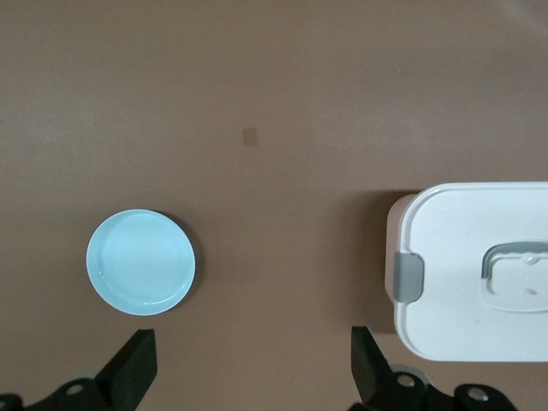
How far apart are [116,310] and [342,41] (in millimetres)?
605

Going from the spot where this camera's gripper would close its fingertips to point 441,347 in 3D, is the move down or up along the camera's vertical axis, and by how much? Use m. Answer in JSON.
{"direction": "down", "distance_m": 0.119}

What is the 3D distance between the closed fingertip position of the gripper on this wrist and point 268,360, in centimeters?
48.7

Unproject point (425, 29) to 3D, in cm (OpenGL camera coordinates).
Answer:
(24.0, 29.1, -53.2)

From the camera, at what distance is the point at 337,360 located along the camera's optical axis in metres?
0.600

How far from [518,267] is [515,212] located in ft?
0.234

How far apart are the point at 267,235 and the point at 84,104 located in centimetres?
37.7

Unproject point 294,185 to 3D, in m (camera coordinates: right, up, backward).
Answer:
(0.029, 0.040, -0.563)

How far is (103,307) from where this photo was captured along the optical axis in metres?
0.592

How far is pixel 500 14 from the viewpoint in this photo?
1.734 ft

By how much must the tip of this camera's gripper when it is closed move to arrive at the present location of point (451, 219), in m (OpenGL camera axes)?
(0.230, 0.049, -0.249)

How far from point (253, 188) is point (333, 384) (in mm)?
387

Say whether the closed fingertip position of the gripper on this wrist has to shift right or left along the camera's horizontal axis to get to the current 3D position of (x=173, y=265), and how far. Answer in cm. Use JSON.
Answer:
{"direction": "left", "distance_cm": 16.9}

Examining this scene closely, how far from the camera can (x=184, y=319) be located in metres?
0.593

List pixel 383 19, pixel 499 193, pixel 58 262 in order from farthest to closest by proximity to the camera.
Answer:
pixel 58 262 → pixel 383 19 → pixel 499 193

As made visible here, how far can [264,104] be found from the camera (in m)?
0.548

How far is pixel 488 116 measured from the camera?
0.546 meters

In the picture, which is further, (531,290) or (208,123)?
(208,123)

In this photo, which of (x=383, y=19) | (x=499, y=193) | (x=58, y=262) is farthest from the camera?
(x=58, y=262)

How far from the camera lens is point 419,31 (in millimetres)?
532

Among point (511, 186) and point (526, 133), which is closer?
point (511, 186)

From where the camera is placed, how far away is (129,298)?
582mm

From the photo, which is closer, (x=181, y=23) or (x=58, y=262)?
(x=181, y=23)

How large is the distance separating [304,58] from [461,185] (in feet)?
1.021

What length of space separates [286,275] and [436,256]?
0.831 ft

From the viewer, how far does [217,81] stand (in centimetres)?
54.4

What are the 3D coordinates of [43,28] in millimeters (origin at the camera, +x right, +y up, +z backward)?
(-381, 295, -537)
